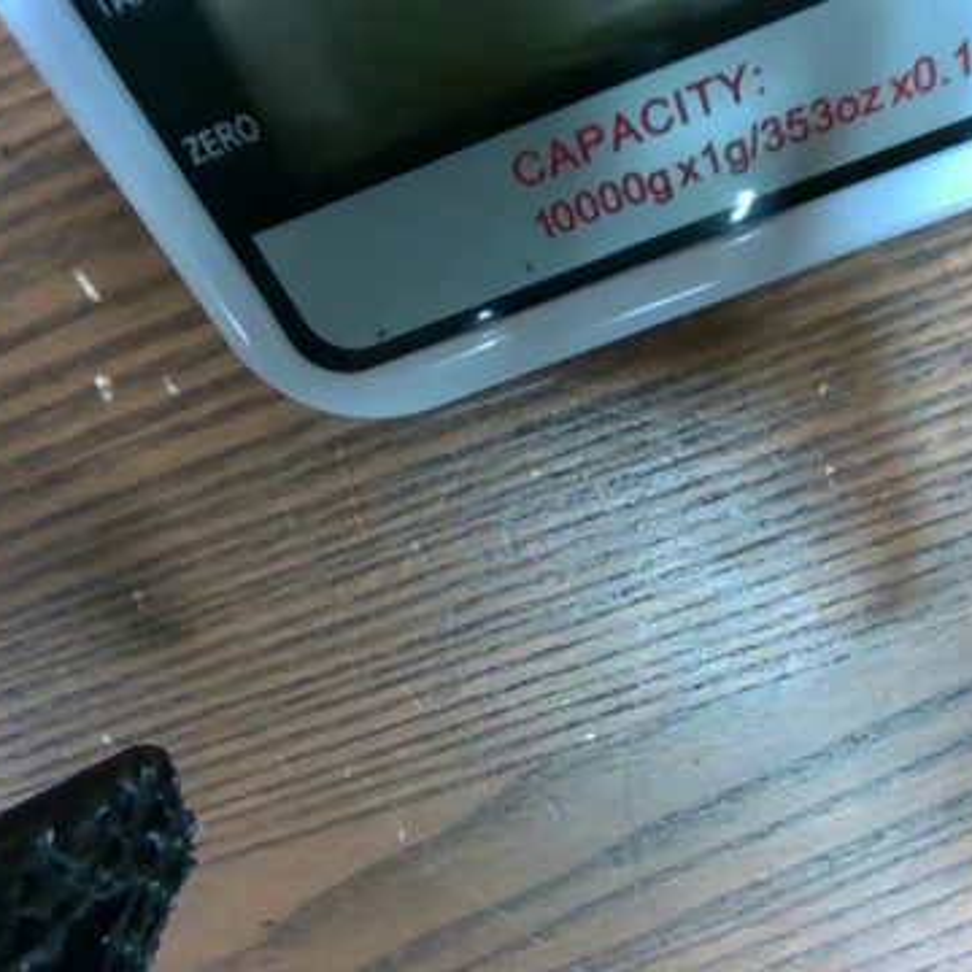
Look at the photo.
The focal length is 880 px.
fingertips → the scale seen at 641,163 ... 0.065 m
